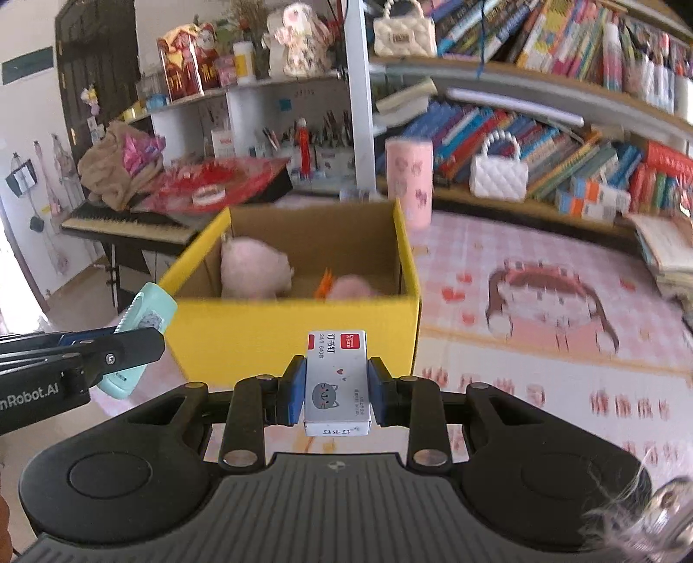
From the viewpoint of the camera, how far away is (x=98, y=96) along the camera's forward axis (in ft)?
4.281

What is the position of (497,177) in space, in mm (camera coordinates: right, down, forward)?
(337, -226, 580)

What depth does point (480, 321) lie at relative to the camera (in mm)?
378

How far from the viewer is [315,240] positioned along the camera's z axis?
1.464 feet

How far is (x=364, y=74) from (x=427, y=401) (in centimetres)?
66.8

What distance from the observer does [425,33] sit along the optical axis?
18.11 inches

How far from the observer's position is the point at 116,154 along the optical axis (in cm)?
92.0

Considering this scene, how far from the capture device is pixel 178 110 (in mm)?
1005

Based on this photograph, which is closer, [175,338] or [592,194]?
[175,338]

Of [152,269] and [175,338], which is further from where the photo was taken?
[152,269]

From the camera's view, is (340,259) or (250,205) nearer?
(340,259)

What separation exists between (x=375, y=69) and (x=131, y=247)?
2.418 feet

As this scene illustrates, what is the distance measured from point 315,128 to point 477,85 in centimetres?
51.8

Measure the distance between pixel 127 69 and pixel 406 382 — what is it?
6.249ft

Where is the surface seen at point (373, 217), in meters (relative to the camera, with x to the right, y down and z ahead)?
(0.052, -0.092, 0.419)

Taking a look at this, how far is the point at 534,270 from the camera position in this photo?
1.500 feet

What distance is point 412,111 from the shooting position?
0.608 metres

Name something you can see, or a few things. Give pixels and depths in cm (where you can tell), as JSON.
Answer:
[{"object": "staple box", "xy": [337, 383], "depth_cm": 12.3}, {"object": "keyboard piano", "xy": [126, 222], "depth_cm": 76.4}, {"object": "teal stapler", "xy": [145, 323]}]
